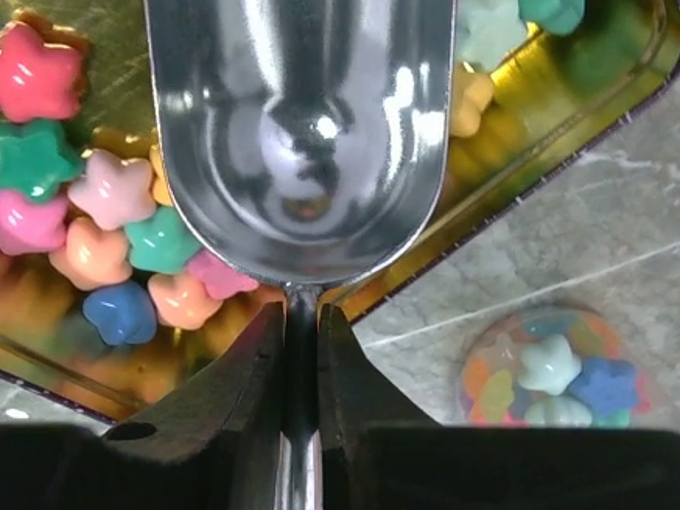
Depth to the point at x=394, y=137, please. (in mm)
about 131 millimeters
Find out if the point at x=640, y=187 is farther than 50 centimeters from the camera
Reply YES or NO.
NO
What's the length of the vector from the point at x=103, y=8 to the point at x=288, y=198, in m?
about 0.066 meters
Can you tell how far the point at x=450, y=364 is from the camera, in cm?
about 26.6 centimeters
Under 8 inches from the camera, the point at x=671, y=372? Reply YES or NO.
NO
